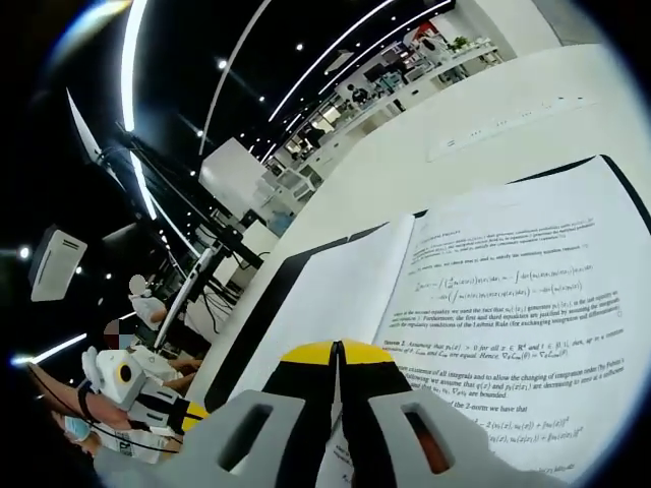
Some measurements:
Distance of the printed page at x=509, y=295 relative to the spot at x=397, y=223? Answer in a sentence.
The direct distance between the spot at x=397, y=223 and the printed page at x=509, y=295 works out to 13.7 cm.
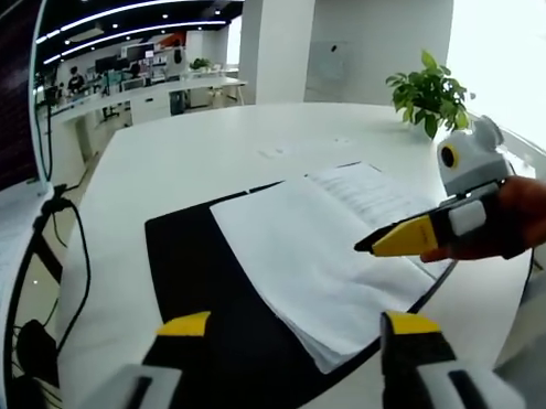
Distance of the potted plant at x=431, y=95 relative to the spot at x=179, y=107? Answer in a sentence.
The direct distance between the spot at x=179, y=107 and the potted plant at x=431, y=95 works out to 437.1 cm.
